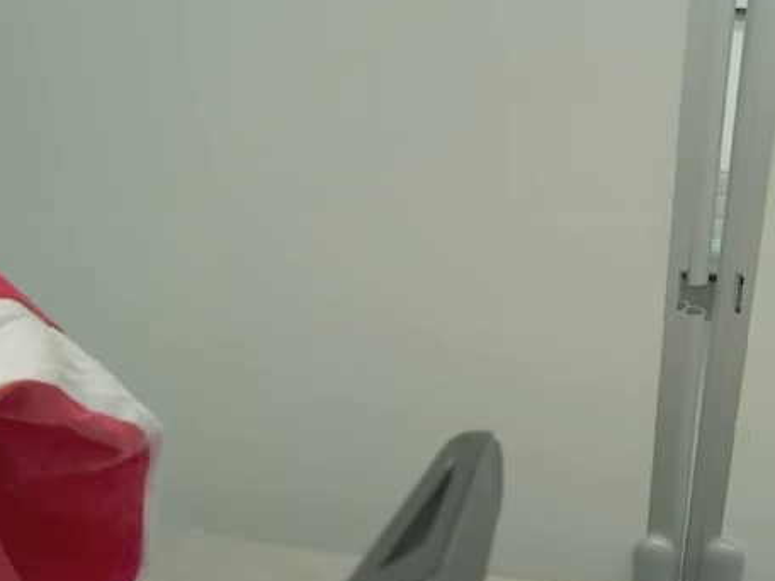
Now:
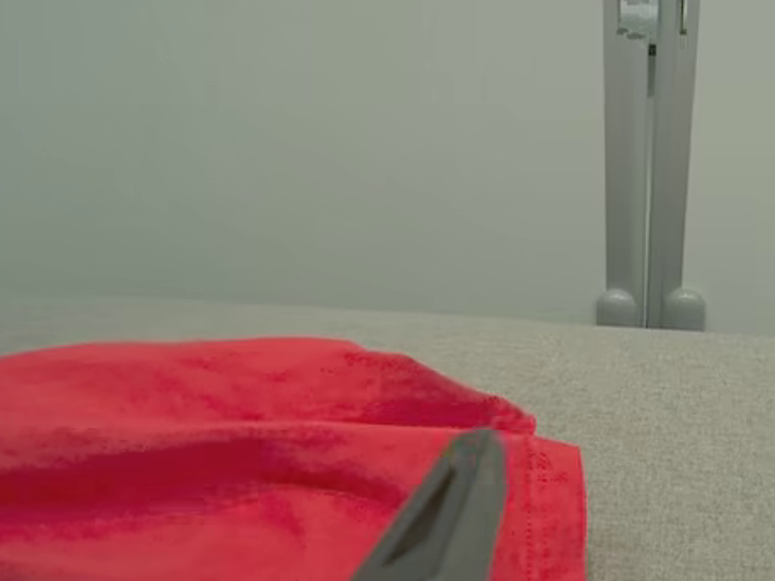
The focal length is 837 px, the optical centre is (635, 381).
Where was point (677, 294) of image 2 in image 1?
[717, 544]
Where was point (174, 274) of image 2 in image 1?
[227, 489]
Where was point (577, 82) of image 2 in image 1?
[632, 345]
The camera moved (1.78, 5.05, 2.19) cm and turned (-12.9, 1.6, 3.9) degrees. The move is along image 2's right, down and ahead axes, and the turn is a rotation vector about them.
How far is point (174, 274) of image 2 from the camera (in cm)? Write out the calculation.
In image 1: (227, 489)
Lens distortion: small
With the camera's turn undone = (227, 489) rotated by (12.9, -1.6, -3.9) degrees = (203, 329)
Disparity in y = 329 - 274 = 55 px
Pixels from centre = 329 - 381 = -52 px
Depth = (focal length * move down - pixels from centre * move ahead) / disparity = (837 * 5.05 - (-52) * 2.19) / 55 = (4226.85 - (-113.88)) / 55 = 4340.73 / 55 = 78.9 cm
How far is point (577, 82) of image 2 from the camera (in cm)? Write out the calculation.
In image 1: (632, 345)
Lens distortion: small
With the camera's turn undone = (632, 345) rotated by (12.9, -1.6, -3.9) degrees = (599, 152)
Disparity in y = 152 - 82 = 70 px
Pixels from centre = 152 - 381 = -229 px
Depth = (focal length * move down - pixels from centre * move ahead) / disparity = (837 * 5.05 - (-229) * 2.19) / 70 = (4226.85 - (-501.51)) / 70 = 4728.36 / 70 = 67.5 cm
